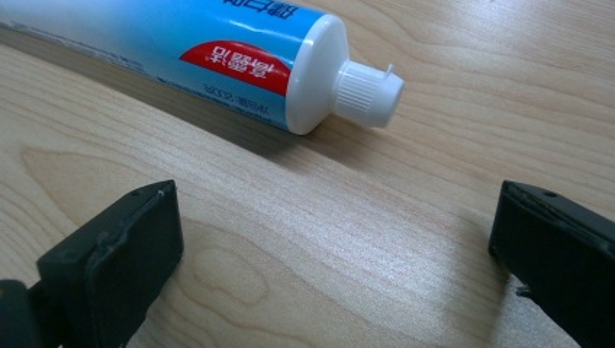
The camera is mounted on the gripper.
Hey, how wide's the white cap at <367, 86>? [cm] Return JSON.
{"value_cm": 1.8}
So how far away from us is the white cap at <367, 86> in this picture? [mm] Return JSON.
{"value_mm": 91}
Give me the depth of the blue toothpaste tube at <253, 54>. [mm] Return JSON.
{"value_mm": 89}
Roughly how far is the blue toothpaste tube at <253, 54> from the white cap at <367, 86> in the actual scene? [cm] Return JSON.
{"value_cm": 3.4}
